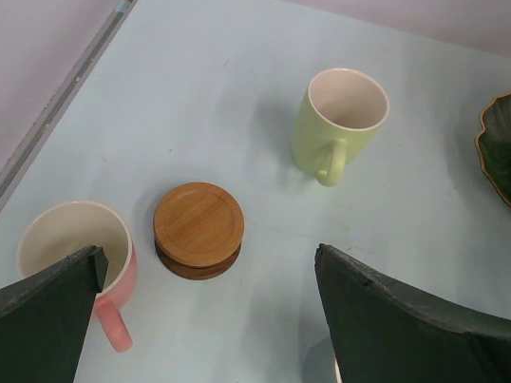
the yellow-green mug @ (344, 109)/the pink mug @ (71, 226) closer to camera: The pink mug.
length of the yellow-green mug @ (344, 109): 5 inches.
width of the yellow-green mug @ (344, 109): 3 inches.
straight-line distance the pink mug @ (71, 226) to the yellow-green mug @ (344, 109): 12 inches.
